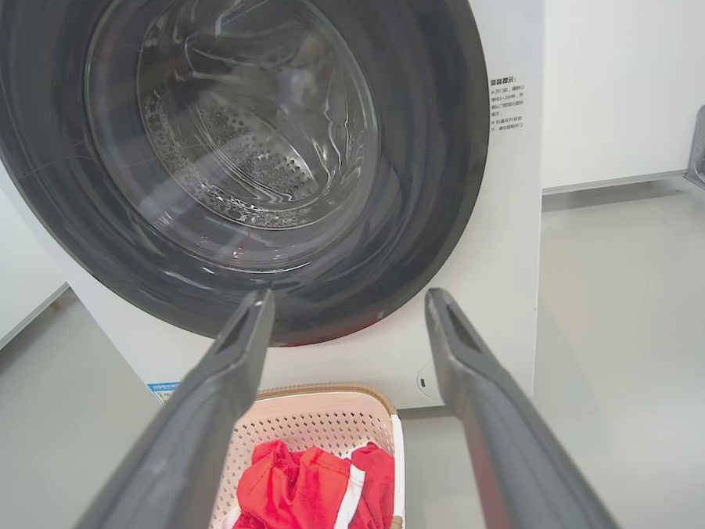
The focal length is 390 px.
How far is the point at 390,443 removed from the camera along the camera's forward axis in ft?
1.501

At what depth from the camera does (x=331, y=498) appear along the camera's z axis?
426 mm

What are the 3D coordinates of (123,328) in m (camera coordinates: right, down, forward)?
(-0.326, 0.091, 0.551)

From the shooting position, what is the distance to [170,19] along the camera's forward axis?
0.373 meters

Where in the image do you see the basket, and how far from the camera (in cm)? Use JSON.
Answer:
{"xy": [316, 418], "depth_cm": 51.7}

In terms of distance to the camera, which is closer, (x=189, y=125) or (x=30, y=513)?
(x=189, y=125)

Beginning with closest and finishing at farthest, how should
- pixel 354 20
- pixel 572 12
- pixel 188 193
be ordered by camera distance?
pixel 354 20 < pixel 188 193 < pixel 572 12

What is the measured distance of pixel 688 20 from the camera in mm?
794

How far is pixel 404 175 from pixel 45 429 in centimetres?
99.9

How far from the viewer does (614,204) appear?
1.042m

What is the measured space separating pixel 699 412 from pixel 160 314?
29.01 inches

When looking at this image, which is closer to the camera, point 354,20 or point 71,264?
point 354,20

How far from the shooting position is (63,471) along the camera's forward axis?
72.9 centimetres

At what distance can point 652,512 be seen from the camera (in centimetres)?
40.5

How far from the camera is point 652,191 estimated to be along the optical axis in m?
1.051

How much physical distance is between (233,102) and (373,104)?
16.1cm

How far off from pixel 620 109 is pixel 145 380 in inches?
44.09

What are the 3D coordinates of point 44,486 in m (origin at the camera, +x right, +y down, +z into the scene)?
(-0.589, 0.423, 0.707)
